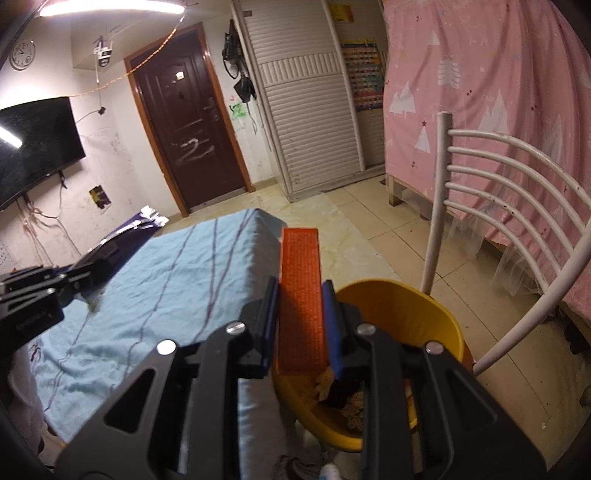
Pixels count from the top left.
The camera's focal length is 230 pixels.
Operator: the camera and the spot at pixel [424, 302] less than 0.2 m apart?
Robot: nope
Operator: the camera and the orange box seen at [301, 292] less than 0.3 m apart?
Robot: yep
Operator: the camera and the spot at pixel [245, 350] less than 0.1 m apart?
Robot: yep
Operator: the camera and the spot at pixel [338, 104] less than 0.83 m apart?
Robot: nope
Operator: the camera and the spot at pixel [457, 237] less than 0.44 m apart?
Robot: nope
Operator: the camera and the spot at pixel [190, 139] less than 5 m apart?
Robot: yep
